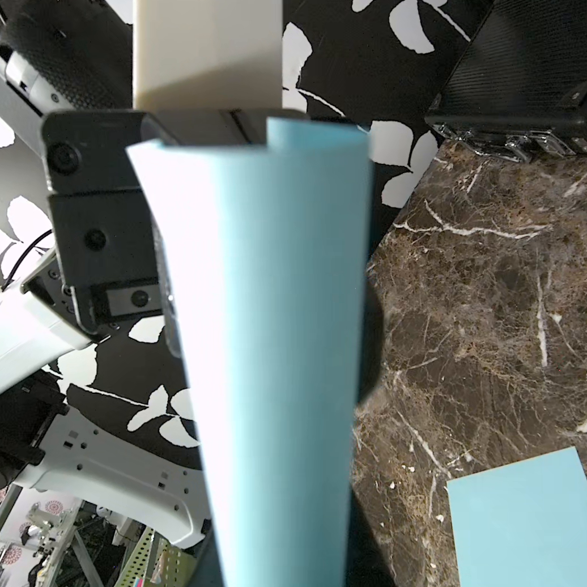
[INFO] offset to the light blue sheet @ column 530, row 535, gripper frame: right: 17.8 centimeters, down: 20.2 centimeters, forward: 10.5 centimeters
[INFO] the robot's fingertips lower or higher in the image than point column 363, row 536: higher
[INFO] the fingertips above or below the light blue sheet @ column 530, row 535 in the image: above
